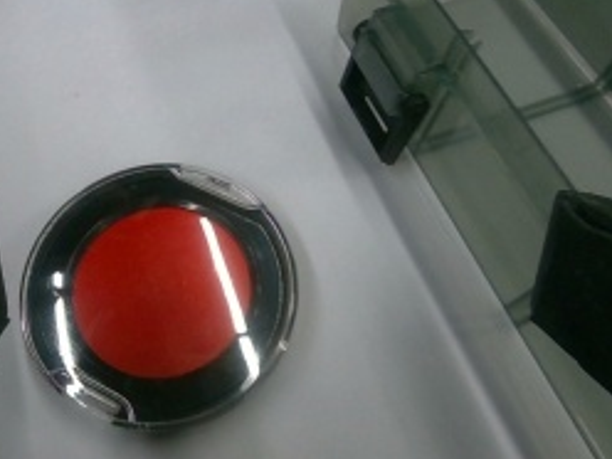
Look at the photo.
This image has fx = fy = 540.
Pixel x=102, y=139 is how far from the camera? Answer in centimeters.
13.9
Where along the depth axis is pixel x=183, y=223, counting from the camera? Answer in centimeters.
12.3
What's the depth to pixel x=388, y=442? Answer in centimeters.
11.6
In this image, is the disc at x=159, y=292 over 5cm away from the camera?
Yes
How much distance separates the camera from pixel x=445, y=45? Answer in centimeters.
11.5
Tell me how far into the scene pixel x=499, y=45 sits, measured from the camera. Answer in centimeters.
16.7
